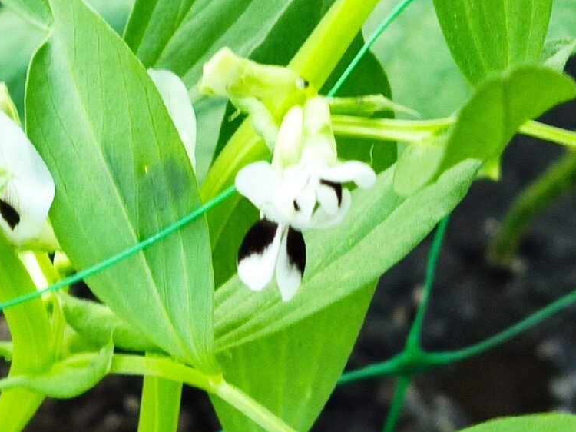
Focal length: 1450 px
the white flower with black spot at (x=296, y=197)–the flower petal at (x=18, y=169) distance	5.1 cm
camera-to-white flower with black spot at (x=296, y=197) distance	23.9 cm
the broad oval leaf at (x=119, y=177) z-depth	26.0 cm
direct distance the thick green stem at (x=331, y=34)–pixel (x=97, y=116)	4.5 cm
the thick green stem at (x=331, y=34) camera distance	26.1 cm
